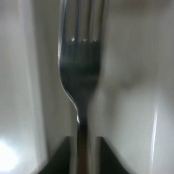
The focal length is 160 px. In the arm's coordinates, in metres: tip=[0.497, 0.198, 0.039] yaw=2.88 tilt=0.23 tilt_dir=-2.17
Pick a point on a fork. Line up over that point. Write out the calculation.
Fork: pixel (80, 58)
Spot straight below the gripper: (79, 117)
Error right in the picture ≈ 0.000 m
Error up in the picture ≈ 0.050 m
Picture right, in the arm's axes = (cos(yaw), sin(yaw)) = (cos(2.88), sin(2.88)) = (-0.966, 0.259)
Picture up, in the arm's axes = (-sin(yaw), cos(yaw)) = (-0.259, -0.966)
Move = error right × picture right + error up × picture up = 0.000 × (-0.966, 0.259) + 0.050 × (-0.259, -0.966) = (-0.013, -0.048) m
New position = tip + move = (0.497, 0.198) + (-0.013, -0.048) = (0.484, 0.150) m
Distance to move = √((-0.013)² + (-0.048)²) = 0.050 m
Lined up before moving (within 0.02 m)? 0.050 ≥ 0.02, so no
